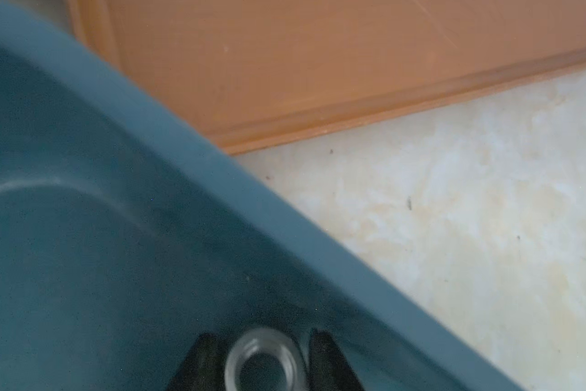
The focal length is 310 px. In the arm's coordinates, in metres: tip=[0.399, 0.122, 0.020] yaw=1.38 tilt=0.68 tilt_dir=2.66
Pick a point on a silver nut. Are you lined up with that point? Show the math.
Silver nut: pixel (261, 375)
Spot straight below the gripper: (266, 339)
Gap right in the image ≈ -0.001 m
Gap up in the image ≈ -0.009 m
Image right, in the arm's axes = (cos(yaw), sin(yaw)) = (cos(1.38), sin(1.38)) = (0.190, 0.982)
Image up, in the arm's axes = (-sin(yaw), cos(yaw)) = (-0.982, 0.190)
Move = gap right · image right + gap up · image up = -0.001 · (0.190, 0.982) + (-0.009) · (-0.982, 0.190) = (0.009, -0.003) m
Target = tip + move = (0.399, 0.122) + (0.009, -0.003) = (0.408, 0.119) m
Length of the move = √(0.009² + (-0.003)²) = 0.009 m
Lined up (within 0.02 m)? 0.009 < 0.02, so yes
